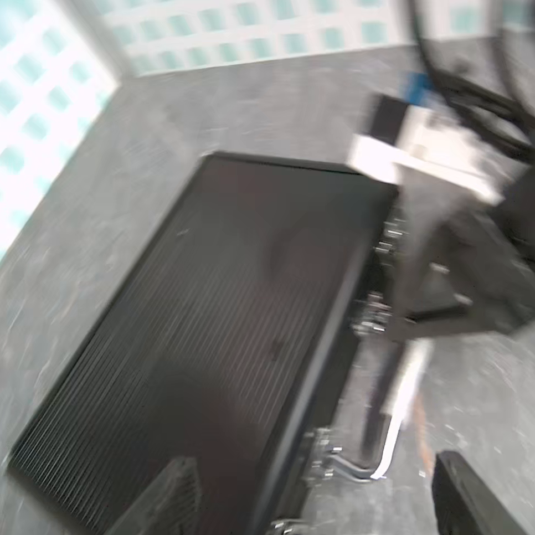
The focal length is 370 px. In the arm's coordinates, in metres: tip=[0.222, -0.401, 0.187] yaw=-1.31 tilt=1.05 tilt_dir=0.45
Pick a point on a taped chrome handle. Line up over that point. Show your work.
Taped chrome handle: at (398, 404)
Where the gripper would land: (401, 496)
Offset right in the picture ~ 0.004 m
Offset up in the picture ~ 0.055 m
Picture right, in the arm's axes = (cos(yaw), sin(yaw)) = (cos(-1.31), sin(-1.31)) = (0.258, -0.966)
Picture up, in the arm's axes = (-sin(yaw), cos(yaw)) = (0.966, 0.258)
Move = offset right * picture right + offset up * picture up = 0.004 * (0.258, -0.966) + 0.055 * (0.966, 0.258) = (0.054, 0.010) m
Target = tip + move = (0.222, -0.401) + (0.054, 0.010) = (0.276, -0.391) m
Distance to move = sqrt(0.054**2 + 0.010**2) = 0.055 m
Lined up already (within 0.02 m)? 0.055 >= 0.02, so no
